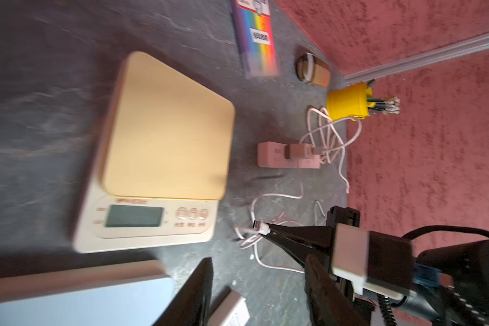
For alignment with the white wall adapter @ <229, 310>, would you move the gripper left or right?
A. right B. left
B.
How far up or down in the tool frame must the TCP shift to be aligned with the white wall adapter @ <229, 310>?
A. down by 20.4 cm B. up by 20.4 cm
A.
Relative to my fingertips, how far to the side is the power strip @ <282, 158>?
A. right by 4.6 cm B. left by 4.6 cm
A.
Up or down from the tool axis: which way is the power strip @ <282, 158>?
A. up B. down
B.
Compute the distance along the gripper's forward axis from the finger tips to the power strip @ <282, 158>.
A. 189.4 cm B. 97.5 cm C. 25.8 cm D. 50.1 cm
C.
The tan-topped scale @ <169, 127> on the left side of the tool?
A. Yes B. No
A.
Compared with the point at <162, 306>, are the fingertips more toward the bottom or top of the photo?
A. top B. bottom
A.
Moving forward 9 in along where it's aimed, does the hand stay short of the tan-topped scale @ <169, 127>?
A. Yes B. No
B.
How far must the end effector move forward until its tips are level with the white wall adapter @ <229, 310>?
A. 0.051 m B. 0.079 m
B.
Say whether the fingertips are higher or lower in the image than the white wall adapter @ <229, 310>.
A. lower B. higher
B.
